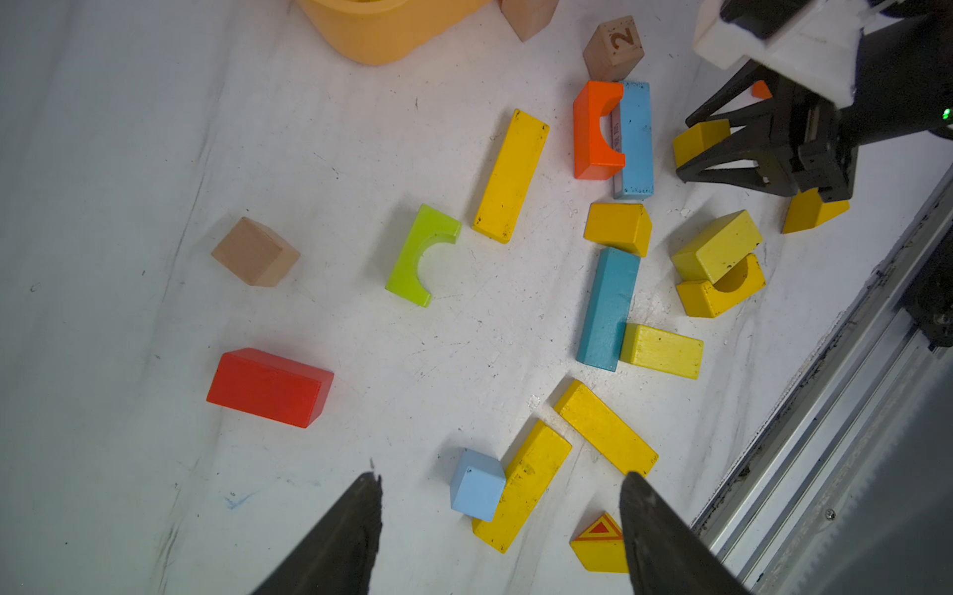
How long is the yellow bar at x=527, y=133, measured along its longest visible side? 9.2 cm.
check: width of the yellow bar at x=527, y=133 < 6 cm? Yep.
To grasp the light-blue cube at x=478, y=484, what opening width is needed? 3.5 cm.
I need the actual distance from the light-blue cube at x=478, y=484 to the red block at x=263, y=385, not the on-screen one. 15.1 cm.
